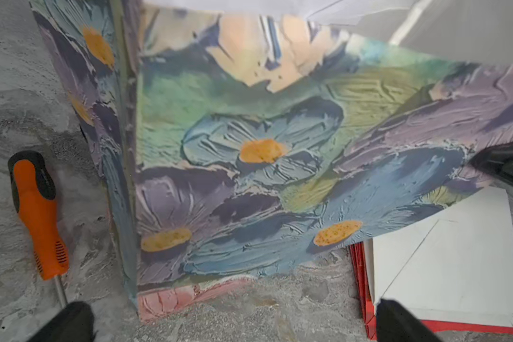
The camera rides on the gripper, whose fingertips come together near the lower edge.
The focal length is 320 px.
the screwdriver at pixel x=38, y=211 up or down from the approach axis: Down.
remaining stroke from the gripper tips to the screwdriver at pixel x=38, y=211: 6.1 inches.
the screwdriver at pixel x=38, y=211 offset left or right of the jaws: Left by 6.6 inches.
